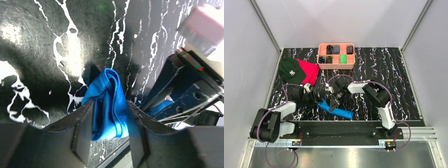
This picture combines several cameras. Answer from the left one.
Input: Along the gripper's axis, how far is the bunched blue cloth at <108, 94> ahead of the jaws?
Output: 0.8 centimeters
